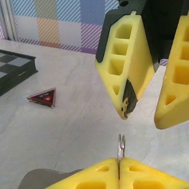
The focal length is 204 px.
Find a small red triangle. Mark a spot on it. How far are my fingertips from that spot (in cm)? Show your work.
Where the fingertips would meet: at (119, 170), depth ≈ 9.3 cm
Small red triangle: at (43, 97), depth ≈ 43.8 cm
Ahead = object depth − fingertip depth = 43.8 − 9.3 = 34.5 cm
Right of the fingertips ≈ -16.0 cm
Down from the fingertips ≈ -2.6 cm
Total distance = √(ahead² + right² + down²) = √(34.5² + (-16.0)² + (-2.6)²) = 38.1 cm
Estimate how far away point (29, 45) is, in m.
0.70
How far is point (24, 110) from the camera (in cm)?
41.0
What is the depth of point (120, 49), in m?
0.13
